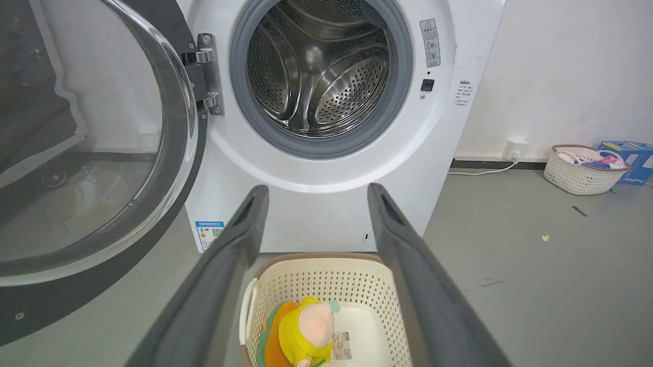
- Between the point at x=206, y=143 and the point at x=327, y=96, what's closest to the camera?
- the point at x=206, y=143
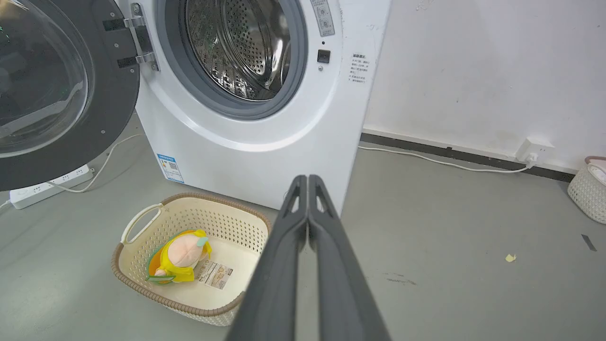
- Between the point at x=481, y=189 and the point at x=189, y=108, what's closest to the camera?
- the point at x=189, y=108
